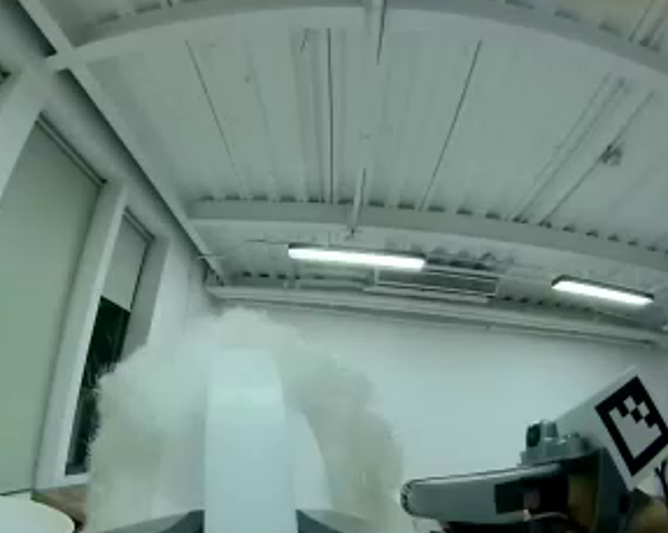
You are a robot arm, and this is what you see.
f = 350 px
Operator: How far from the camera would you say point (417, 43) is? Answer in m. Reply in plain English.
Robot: Seen from the camera, point (417, 43) lies at a depth of 1.624 metres.
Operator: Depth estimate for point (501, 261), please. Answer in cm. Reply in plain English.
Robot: The range from the camera to point (501, 261) is 350.2 centimetres.
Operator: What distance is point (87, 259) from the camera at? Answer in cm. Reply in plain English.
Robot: Measured from the camera, point (87, 259) is 186.8 centimetres away.
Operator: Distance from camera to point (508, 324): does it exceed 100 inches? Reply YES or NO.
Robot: YES
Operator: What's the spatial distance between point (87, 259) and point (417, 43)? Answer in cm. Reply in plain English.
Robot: The straight-line distance between point (87, 259) and point (417, 43) is 218.3 centimetres.
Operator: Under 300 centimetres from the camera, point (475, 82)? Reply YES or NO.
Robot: YES
